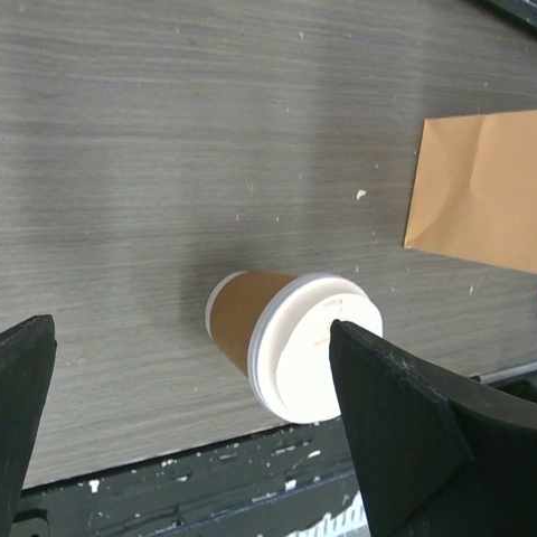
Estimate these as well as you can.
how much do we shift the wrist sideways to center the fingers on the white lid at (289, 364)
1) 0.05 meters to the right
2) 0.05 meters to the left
1)
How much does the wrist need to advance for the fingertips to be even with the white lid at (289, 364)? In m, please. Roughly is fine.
0.05 meters
